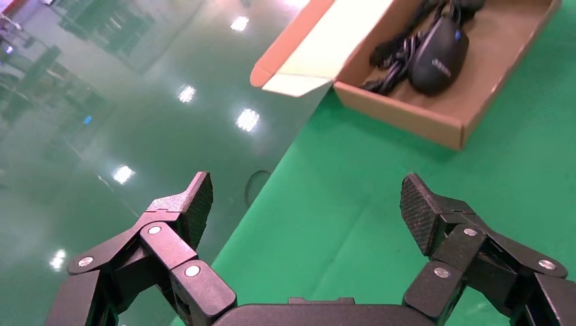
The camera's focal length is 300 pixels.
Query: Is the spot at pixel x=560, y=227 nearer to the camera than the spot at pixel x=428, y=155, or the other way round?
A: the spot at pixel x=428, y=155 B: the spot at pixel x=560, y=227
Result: B
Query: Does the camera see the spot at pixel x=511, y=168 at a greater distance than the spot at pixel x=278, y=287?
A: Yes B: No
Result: B
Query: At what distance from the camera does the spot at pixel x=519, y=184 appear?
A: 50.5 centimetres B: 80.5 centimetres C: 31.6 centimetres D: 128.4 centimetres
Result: C
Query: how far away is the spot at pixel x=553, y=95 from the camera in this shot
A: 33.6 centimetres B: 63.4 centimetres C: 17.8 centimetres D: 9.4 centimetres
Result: A
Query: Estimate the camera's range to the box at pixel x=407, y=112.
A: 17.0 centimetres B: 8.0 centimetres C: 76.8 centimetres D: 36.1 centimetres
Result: D
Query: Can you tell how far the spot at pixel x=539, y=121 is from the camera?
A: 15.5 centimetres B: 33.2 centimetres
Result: B
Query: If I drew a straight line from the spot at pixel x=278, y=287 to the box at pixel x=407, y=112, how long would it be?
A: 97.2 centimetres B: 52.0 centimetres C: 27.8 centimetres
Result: C
